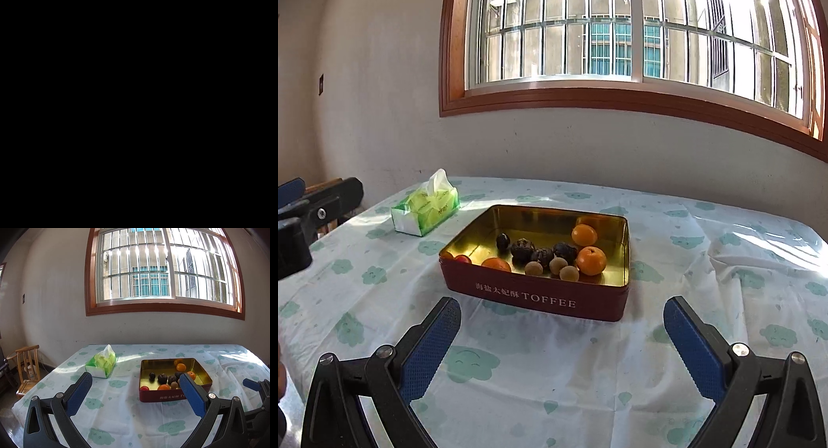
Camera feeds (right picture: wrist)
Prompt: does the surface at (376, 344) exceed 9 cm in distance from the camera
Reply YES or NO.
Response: YES

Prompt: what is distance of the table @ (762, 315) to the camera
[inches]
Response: 8.6 in

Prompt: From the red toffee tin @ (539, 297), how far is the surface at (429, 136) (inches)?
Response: 39.3 in

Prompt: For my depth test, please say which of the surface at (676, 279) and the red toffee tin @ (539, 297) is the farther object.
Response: the surface at (676, 279)

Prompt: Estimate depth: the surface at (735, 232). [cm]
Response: 42.3 cm

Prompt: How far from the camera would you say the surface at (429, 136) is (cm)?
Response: 94.7 cm

